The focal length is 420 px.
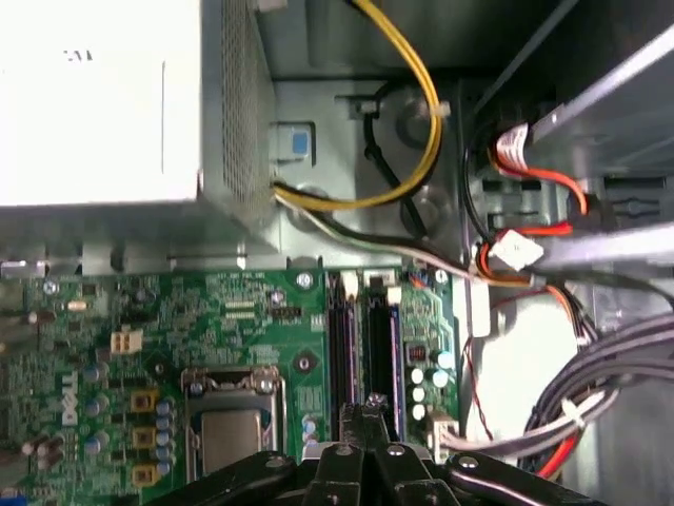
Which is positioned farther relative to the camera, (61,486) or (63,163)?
(61,486)

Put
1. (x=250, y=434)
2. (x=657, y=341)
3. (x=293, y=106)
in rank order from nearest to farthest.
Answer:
(x=657, y=341)
(x=250, y=434)
(x=293, y=106)

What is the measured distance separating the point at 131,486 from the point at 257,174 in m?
0.174

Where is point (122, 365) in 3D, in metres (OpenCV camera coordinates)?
(-0.110, 0.055, 0.215)

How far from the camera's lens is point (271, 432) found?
211 mm

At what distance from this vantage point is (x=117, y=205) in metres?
0.082

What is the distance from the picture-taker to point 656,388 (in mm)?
244

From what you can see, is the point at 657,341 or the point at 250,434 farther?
the point at 250,434

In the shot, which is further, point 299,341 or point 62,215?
point 299,341

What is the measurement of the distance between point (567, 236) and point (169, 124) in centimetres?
14.6

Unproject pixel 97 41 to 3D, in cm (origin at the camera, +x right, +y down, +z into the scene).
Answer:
(-4.7, -4.3, 8.2)

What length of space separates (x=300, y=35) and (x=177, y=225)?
128 millimetres

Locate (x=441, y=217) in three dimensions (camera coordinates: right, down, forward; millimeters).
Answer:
(60, -23, 236)

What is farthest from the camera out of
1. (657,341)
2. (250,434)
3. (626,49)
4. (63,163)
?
(250,434)

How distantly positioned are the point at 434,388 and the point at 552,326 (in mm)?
84

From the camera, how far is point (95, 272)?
0.730ft

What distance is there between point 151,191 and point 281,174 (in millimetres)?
159

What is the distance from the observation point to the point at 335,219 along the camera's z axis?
0.215m

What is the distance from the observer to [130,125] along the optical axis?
3.18 inches

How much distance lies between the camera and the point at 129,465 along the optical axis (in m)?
0.212

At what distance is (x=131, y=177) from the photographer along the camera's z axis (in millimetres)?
80

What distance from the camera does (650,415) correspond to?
0.242 metres

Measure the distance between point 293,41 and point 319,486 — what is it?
7.47 inches
